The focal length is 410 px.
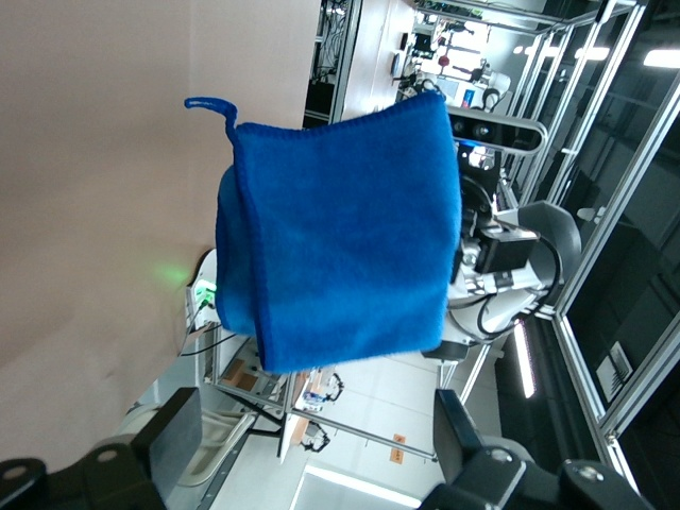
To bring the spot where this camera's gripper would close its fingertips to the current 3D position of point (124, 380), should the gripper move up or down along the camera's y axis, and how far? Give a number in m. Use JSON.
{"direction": "down", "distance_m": 0.192}

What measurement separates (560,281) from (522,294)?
4.0cm

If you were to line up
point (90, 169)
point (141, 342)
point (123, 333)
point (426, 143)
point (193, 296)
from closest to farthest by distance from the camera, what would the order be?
point (426, 143), point (90, 169), point (123, 333), point (141, 342), point (193, 296)

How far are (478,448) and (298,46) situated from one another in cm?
140.5

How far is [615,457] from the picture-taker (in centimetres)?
108.0

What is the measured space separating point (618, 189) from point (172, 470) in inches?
61.61

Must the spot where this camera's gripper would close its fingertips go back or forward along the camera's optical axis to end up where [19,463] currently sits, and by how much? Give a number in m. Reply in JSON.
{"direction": "back", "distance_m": 0.054}

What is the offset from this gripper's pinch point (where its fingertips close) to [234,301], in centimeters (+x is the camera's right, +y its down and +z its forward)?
(-5.4, -3.8, 8.0)

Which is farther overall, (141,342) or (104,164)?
(141,342)

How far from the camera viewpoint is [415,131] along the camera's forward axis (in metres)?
0.228

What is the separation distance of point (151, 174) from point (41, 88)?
25.8 centimetres

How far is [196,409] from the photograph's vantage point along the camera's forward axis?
0.147 meters

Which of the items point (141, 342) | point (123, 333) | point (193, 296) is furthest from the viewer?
point (193, 296)

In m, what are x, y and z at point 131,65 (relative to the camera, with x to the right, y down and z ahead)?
(-0.335, -0.307, 0.645)

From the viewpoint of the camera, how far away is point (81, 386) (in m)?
0.729

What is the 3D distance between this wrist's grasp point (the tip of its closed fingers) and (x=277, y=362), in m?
0.081

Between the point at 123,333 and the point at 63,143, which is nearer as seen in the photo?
the point at 63,143

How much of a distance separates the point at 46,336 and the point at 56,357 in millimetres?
51

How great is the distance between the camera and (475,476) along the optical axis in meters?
0.100

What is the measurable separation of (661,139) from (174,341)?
4.969ft

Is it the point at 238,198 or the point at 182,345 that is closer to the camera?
the point at 238,198

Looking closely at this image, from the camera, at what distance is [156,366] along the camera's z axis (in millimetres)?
971

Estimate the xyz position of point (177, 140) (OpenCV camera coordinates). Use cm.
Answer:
(-33.0, -23.7, 81.8)

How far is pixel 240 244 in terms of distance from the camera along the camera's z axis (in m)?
0.236

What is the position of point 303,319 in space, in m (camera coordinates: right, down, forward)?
(-0.023, 0.034, 0.238)

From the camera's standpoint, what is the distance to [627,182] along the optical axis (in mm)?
1304

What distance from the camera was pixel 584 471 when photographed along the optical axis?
9.9 centimetres
